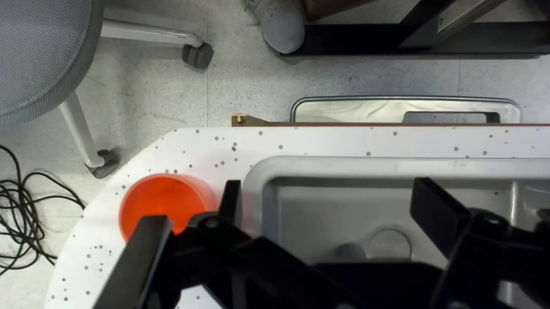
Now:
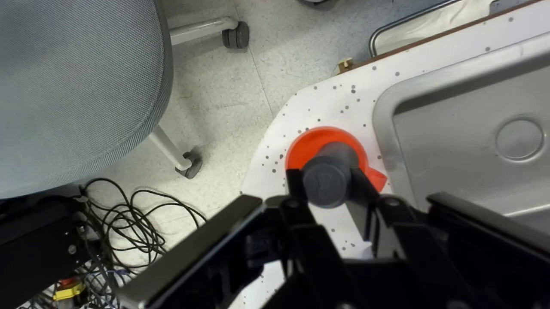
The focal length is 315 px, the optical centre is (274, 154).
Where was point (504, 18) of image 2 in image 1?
[389, 130]
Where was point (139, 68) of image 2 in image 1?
[47, 45]
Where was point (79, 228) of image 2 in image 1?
out of view
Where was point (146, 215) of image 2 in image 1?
[34, 202]
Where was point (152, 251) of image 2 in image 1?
[25, 243]
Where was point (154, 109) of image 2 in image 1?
[49, 92]
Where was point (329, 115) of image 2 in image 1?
[202, 165]
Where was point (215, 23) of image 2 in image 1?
[178, 34]
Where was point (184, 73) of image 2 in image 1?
[133, 70]
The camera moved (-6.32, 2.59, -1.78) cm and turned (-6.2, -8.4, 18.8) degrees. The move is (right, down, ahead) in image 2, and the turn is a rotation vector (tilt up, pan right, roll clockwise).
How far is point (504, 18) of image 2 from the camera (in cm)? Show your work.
In image 1: (389, 130)
Lens distortion: small
Without the rotation = (389, 130) rotated by (6.2, 8.4, -18.8) degrees = (426, 46)
Disparity in x = 426 - 504 = -78 px
Pixels from centre = 426 - 274 = 152 px
Depth = (focal length * move right - pixels from centre * move ahead) / disparity = (315 * (-6.32) - 152 * (-1.78)) / (-78) = (-1990.8 - (-270.56)) / (-78) = -1720.24 / (-78) = 22.1 cm
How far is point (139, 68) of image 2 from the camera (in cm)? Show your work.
In image 1: (47, 45)
Lens distortion: small
Without the rotation = (47, 45) rotated by (6.2, 8.4, -18.8) degrees = (79, 86)
Disparity in x = 79 - 139 = -60 px
Pixels from centre = 79 - 274 = -195 px
Depth = (focal length * move right - pixels from centre * move ahead) / disparity = (315 * (-6.32) - (-195) * (-1.78)) / (-60) = (-1990.8 - 347.1) / (-60) = -2337.9 / (-60) = 39.0 cm
